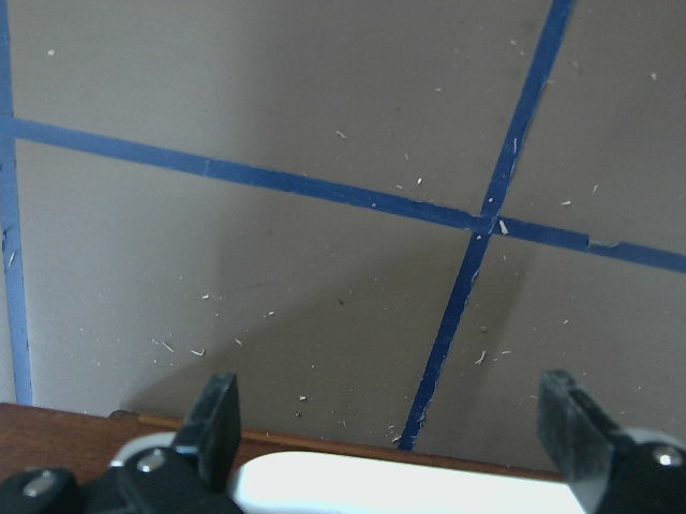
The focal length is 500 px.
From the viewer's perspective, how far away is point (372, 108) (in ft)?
0.76

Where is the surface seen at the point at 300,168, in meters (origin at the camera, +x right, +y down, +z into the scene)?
(-0.025, -0.042, 0.242)

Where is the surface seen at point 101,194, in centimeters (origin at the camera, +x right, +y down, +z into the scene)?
(-12.4, -3.1, 24.9)

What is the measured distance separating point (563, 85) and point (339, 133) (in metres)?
0.10

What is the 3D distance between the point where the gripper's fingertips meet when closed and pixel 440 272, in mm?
115

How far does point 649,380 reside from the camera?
0.29 metres

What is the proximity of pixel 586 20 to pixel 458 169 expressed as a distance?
8.2cm

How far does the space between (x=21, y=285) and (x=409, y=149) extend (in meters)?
0.22

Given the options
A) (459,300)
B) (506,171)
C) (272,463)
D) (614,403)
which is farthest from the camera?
(614,403)

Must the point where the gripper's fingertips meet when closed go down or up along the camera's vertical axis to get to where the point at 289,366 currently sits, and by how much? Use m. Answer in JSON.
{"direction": "down", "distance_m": 0.026}

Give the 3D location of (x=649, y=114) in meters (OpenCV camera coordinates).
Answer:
(0.137, -0.065, 0.229)

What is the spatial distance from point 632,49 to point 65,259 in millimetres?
293

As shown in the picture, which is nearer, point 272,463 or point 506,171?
point 272,463

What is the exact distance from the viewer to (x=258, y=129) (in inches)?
9.24

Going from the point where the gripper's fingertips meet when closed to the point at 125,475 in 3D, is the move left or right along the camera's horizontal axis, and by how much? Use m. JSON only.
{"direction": "left", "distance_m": 0.054}

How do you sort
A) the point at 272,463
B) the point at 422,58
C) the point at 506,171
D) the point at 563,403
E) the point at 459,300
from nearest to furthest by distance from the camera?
1. the point at 563,403
2. the point at 272,463
3. the point at 422,58
4. the point at 506,171
5. the point at 459,300

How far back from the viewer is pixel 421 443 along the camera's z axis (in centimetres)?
31.6

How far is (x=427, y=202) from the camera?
24.9 cm

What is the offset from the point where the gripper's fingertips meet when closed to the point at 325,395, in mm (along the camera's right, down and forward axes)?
(-27, 45, 141)

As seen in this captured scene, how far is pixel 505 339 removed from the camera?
282 millimetres

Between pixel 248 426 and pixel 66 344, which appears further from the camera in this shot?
pixel 248 426

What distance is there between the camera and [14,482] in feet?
0.30

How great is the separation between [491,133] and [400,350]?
12.8cm

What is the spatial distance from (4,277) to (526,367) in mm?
294

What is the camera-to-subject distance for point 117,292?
27.2 centimetres

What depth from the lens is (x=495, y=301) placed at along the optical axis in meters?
0.27

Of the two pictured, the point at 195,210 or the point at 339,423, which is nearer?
the point at 195,210
